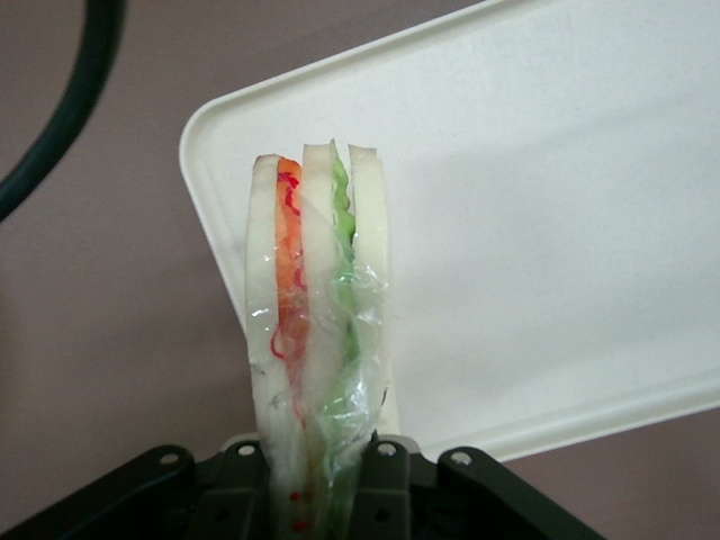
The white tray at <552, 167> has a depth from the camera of 254 millimetres.
